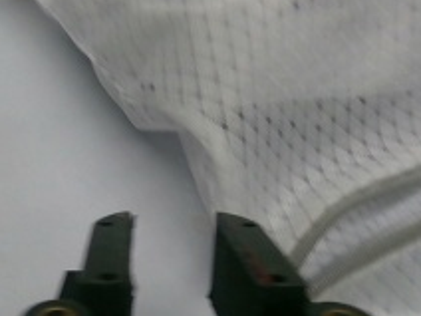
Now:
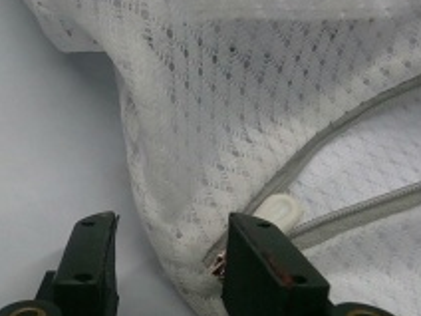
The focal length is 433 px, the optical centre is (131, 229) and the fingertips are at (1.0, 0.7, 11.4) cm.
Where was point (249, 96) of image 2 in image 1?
[309, 162]
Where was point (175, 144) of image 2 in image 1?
[246, 200]
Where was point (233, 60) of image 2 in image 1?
[293, 133]
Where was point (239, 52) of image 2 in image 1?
[297, 127]
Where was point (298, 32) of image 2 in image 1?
[341, 110]
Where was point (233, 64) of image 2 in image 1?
[293, 137]
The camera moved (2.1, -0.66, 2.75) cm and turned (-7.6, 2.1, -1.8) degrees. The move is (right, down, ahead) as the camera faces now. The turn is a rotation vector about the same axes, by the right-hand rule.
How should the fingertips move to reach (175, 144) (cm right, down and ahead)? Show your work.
Same point in image 1: (246, 200)
Lens distortion: small
Without the rotation = (246, 200) rotated by (7.6, -2.1, 1.8) degrees = (233, 145)
Shift in x = 233 - 175 = 58 px
Pixels from centre = 233 - 131 = 102 px
Depth = (focal length · move right - pixels from centre · move ahead) / shift = (433 · 2.1 - 102 · 2.75) / 58 = (909.3 - 280.5) / 58 = 628.8 / 58 = 10.8 cm
Right of the camera = (x - centre x) · depth / focal length = (175 - 131) · 10.8 / 433 = 1.1 cm
Down from the camera = (y - centre y) · depth / focal length = (144 - 229) · 10.8 / 433 = -2.1 cm
Offset = (right, down, depth) - fingertips = (1.1, -2.1, 10.8) - (1.0, 0.7, 11.4) = (0.1, -2.8, -0.6) cm
Is that point where the fingertips would close? no
